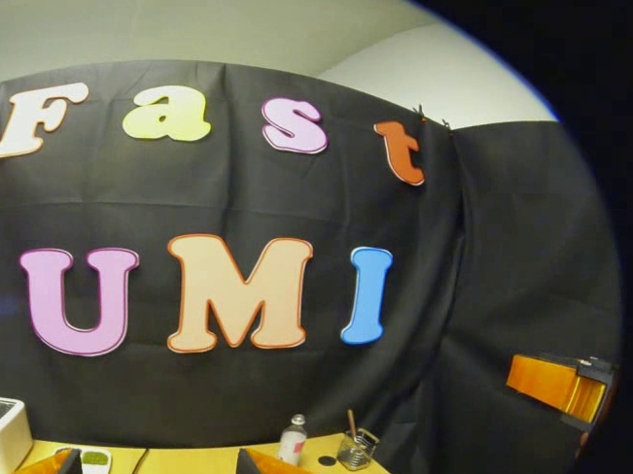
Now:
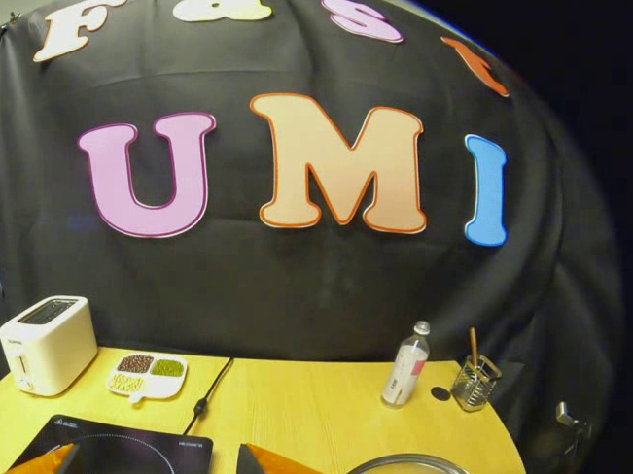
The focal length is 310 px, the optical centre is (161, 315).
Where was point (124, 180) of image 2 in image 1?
[58, 303]
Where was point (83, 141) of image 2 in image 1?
[24, 260]
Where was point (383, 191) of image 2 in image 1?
[269, 316]
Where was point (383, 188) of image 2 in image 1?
[269, 314]
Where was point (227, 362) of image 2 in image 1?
[143, 452]
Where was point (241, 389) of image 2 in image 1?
[157, 473]
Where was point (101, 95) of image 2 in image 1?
[45, 214]
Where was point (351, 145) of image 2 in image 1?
[246, 279]
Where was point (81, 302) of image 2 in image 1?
[19, 405]
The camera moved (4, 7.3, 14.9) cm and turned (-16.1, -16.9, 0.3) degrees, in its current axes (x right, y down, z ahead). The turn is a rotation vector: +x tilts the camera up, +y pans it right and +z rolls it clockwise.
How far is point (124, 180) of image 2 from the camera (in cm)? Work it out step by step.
In image 1: (58, 303)
Lens distortion: too large to triangulate
Estimated depth ≈ 57.6 cm
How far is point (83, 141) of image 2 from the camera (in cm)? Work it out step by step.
In image 1: (24, 260)
Lens distortion: too large to triangulate
Estimated depth ≈ 56.5 cm
